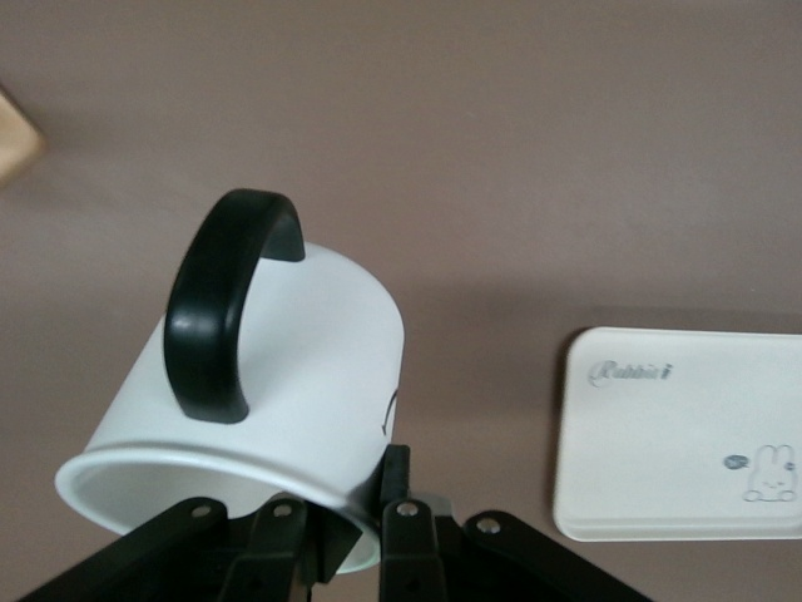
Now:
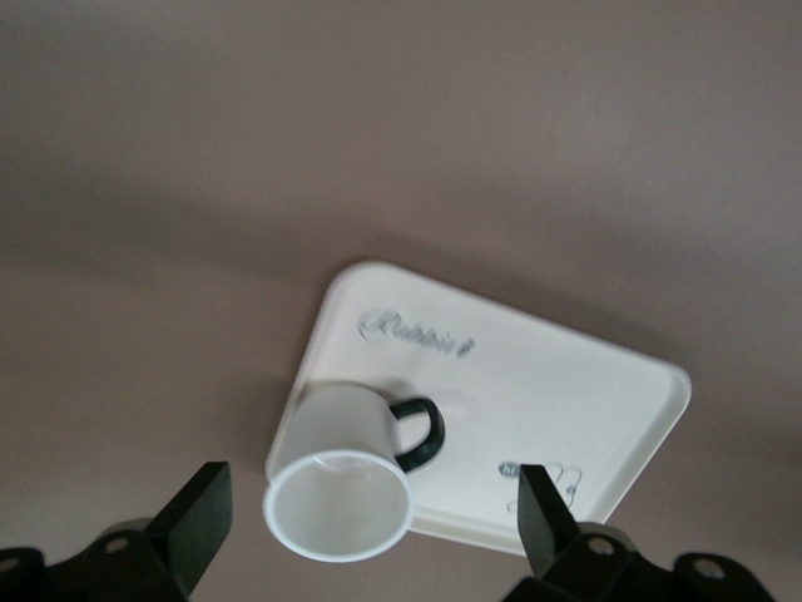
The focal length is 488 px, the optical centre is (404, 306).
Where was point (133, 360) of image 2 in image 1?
[440, 456]
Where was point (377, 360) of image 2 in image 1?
[608, 401]
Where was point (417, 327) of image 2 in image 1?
[629, 367]
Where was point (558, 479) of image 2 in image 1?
[774, 459]
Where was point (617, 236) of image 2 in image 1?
[737, 259]
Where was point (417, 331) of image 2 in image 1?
[629, 370]
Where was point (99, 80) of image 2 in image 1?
[398, 271]
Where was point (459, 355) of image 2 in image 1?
[663, 377]
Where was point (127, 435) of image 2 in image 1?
hidden
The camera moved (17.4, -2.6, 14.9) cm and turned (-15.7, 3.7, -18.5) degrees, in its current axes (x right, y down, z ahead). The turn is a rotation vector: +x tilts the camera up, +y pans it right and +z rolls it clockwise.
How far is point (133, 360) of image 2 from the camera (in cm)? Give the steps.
Match in image 1: (440, 456)
Lens distortion: small
With the camera's turn undone = (440, 456) rotated by (15.7, -3.7, 18.5) degrees = (382, 318)
Disparity in x = 382 − 133 = 249 px
Pixels from centre = 382 − 404 = -22 px
Depth = (focal length × move right − pixels from centre × move ahead) / disparity = (488 × 17.4 − (-22) × 14.9) / 249 = (8491.2 − (-327.8)) / 249 = 8819 / 249 = 35.4 cm
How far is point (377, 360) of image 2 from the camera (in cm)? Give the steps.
Match in image 1: (608, 401)
Lens distortion: small
With the camera's turn undone = (608, 401) rotated by (15.7, -3.7, 18.5) degrees = (549, 319)
Disparity in x = 549 − 377 = 172 px
Pixels from centre = 549 − 404 = 145 px
Depth = (focal length × move right − pixels from centre × move ahead) / disparity = (488 × 17.4 − 145 × 14.9) / 172 = (8491.2 − 2160.5) / 172 = 6330.7 / 172 = 36.8 cm
